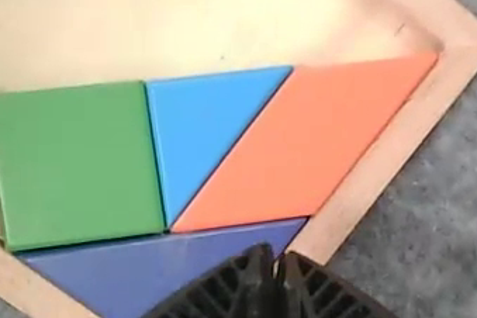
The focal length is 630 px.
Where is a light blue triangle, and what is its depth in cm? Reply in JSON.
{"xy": [204, 131], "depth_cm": 15.3}
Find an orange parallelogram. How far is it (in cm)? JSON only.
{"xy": [303, 145], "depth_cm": 15.3}
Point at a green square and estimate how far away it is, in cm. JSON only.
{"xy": [72, 166], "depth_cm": 15.0}
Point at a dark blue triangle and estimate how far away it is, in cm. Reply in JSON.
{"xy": [156, 272], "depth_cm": 15.3}
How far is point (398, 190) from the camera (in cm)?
16.5
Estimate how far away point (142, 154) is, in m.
0.15
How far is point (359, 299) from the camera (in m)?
0.11
